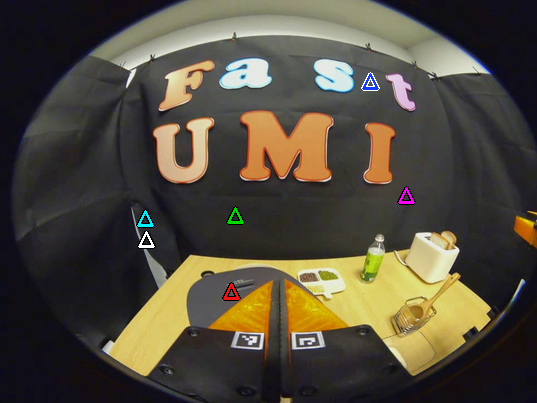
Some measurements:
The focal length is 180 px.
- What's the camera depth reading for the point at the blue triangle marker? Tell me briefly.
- Its depth is about 56.3 centimeters.
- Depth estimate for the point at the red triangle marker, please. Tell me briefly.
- Estimated at 29.0 centimeters.
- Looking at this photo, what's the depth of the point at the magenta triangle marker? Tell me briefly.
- 68.3 centimeters.
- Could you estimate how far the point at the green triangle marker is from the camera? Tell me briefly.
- Close to 76.9 centimeters.
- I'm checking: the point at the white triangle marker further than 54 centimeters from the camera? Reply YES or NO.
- YES
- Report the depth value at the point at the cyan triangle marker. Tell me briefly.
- Roughly 86.5 centimeters from the viewpoint.
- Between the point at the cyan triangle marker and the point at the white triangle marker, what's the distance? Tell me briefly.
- About 16.1 centimeters.
